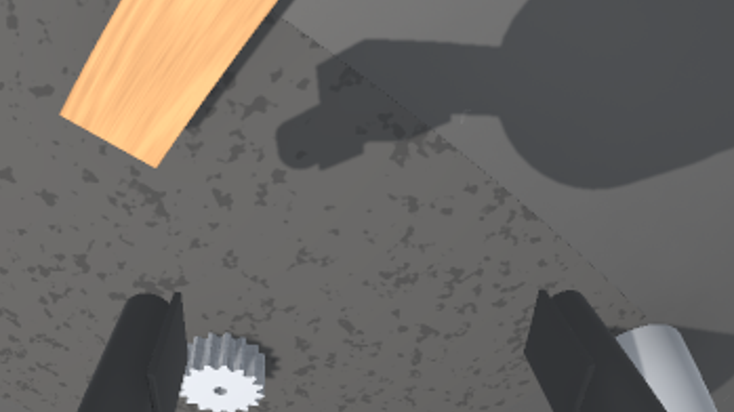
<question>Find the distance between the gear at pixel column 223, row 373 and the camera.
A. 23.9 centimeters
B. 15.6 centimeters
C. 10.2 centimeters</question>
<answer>A. 23.9 centimeters</answer>
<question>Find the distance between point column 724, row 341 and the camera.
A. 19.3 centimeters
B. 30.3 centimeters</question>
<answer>B. 30.3 centimeters</answer>
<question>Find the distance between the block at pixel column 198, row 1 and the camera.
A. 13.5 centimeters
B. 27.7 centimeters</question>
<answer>A. 13.5 centimeters</answer>
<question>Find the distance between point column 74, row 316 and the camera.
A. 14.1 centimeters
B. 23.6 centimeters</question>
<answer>B. 23.6 centimeters</answer>
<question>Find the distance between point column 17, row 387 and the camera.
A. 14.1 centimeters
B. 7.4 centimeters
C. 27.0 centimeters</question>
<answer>C. 27.0 centimeters</answer>
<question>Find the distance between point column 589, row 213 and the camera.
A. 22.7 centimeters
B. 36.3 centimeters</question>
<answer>A. 22.7 centimeters</answer>
